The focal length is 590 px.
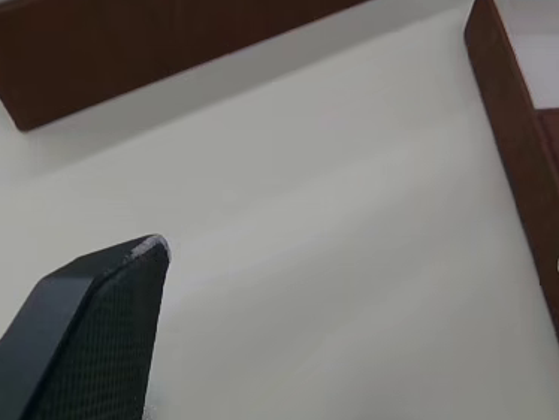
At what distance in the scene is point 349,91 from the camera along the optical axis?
0.221 metres

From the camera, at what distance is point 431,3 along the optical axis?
0.806 feet

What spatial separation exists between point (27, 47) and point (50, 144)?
3.7cm

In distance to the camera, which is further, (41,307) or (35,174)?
(35,174)

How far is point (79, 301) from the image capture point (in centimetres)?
7.2

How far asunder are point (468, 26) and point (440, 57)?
1.7 cm

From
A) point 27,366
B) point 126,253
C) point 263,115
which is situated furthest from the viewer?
point 263,115

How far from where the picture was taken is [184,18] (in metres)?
0.207

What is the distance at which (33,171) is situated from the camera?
20.5cm

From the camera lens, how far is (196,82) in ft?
0.735

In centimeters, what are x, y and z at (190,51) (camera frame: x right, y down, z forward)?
(-3.3, -5.9, 22.0)

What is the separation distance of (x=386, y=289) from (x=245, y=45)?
114 mm

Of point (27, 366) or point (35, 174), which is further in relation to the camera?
point (35, 174)

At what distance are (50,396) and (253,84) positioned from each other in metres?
0.175

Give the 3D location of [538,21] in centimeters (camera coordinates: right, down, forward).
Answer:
(10.5, -7.6, 22.7)

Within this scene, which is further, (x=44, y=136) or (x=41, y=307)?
(x=44, y=136)

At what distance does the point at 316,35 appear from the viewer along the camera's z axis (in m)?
0.237

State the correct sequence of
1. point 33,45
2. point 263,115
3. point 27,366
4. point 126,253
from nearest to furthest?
point 27,366, point 126,253, point 33,45, point 263,115

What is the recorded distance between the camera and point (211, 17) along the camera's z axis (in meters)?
0.212

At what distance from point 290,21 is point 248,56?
0.074 feet

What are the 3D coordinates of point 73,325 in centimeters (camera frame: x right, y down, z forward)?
(-2.4, 1.3, 6.8)

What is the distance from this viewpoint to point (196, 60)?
0.737 ft

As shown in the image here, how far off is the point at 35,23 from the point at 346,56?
11.2 centimetres
